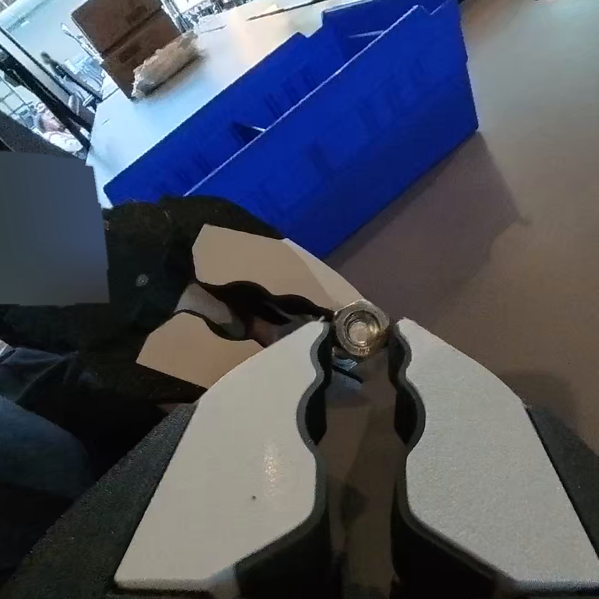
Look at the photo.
### Which is the far one, the spot at (x=68, y=359) or the spot at (x=360, y=25)?
The more distant is the spot at (x=360, y=25).

### Is the spot at (x=518, y=55) in excess of 30 cm from the lens? (yes/no)
Yes.

### What's the range from the camera to the spot at (x=359, y=179) (cm)?
The camera is 35.5 cm from the spot at (x=359, y=179).

### what's the real distance the spot at (x=133, y=36) to the spot at (x=359, y=179)
I need it in cm.
Best guess: 176.7 cm.

### Of the spot at (x=432, y=153) and the spot at (x=58, y=561), which lies nearer to the camera?
It looks like the spot at (x=58, y=561) is nearer.

### Compute the depth of the spot at (x=133, y=36) in camera coordinates. I need it in cm.
About 182.8 cm from the camera.

